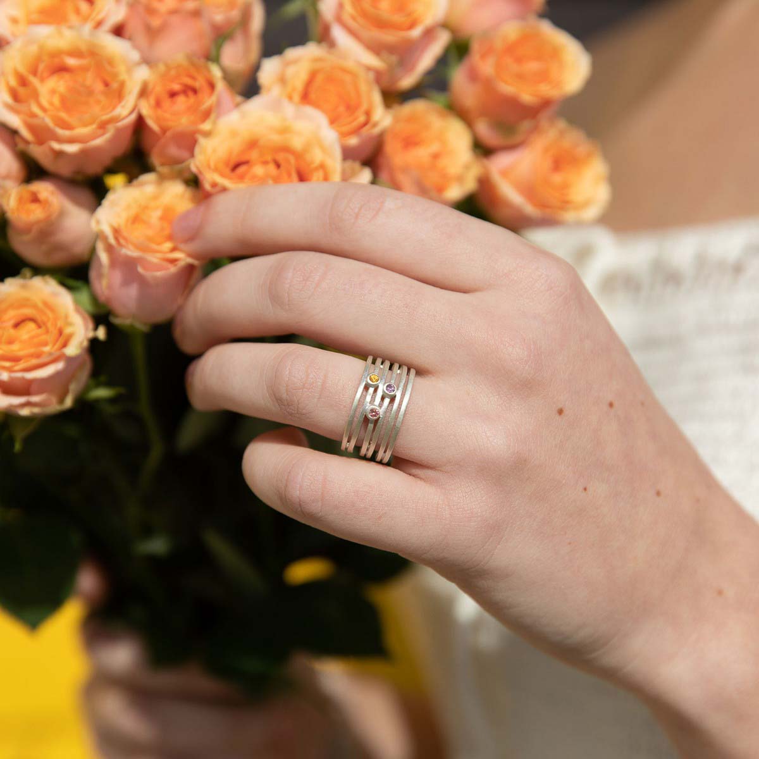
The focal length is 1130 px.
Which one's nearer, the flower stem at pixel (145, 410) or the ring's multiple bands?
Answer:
the ring's multiple bands
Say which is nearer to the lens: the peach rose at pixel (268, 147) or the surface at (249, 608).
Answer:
the peach rose at pixel (268, 147)
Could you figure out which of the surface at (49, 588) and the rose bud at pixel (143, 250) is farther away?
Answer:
the surface at (49, 588)
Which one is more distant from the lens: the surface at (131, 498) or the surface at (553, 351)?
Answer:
the surface at (131, 498)
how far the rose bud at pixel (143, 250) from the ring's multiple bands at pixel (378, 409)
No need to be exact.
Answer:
about 0.06 m
